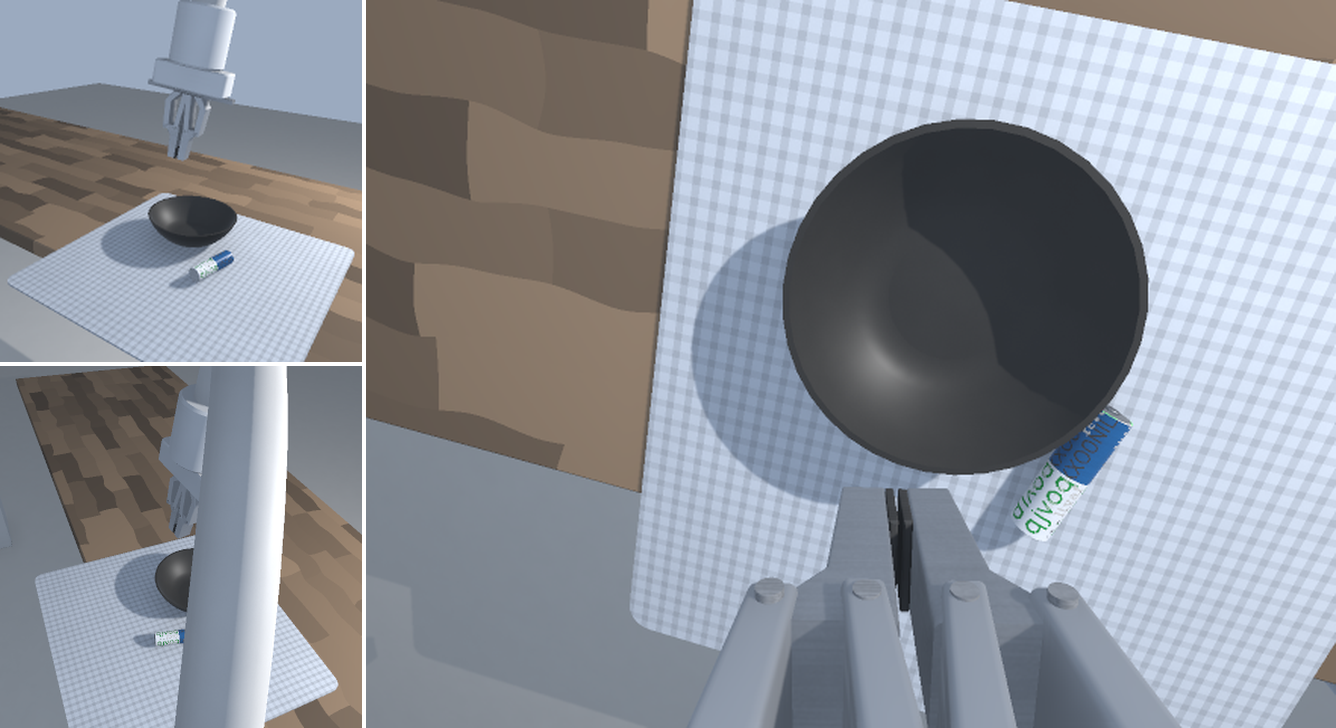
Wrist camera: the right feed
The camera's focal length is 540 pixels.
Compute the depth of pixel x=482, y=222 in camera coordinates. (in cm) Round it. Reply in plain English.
From where the picture was taken, pixel x=482, y=222 is about 28 centimetres away.

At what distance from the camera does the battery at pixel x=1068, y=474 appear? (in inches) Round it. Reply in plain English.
The camera sees the battery at pixel x=1068, y=474 at a depth of 10 inches.

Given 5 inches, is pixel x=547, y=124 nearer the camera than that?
No.

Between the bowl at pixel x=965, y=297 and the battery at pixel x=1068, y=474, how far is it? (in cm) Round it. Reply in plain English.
The actual distance between the battery at pixel x=1068, y=474 and the bowl at pixel x=965, y=297 is close to 9 centimetres.

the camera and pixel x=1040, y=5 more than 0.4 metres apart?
No.

